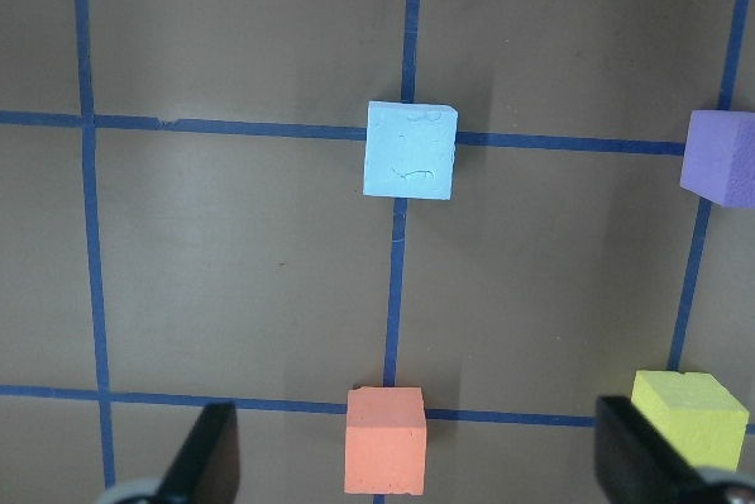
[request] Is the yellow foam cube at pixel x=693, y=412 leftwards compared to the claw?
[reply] no
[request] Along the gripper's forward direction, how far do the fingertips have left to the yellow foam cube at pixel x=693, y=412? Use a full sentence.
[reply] The approach-axis offset between the TCP and the yellow foam cube at pixel x=693, y=412 is 26.3 cm.
